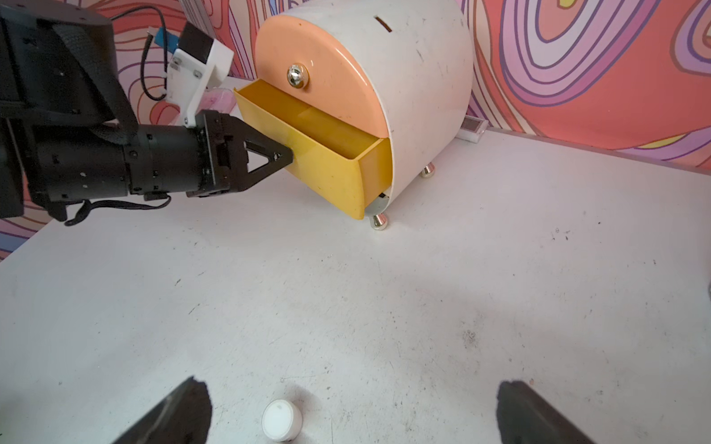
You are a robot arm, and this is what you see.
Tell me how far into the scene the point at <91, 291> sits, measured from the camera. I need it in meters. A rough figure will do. about 0.46 m
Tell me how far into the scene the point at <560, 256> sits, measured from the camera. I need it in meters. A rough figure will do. about 0.40 m
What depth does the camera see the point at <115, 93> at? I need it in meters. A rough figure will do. about 0.22 m
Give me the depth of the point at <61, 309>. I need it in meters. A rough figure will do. about 0.44 m
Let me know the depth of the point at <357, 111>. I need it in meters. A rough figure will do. about 0.30 m
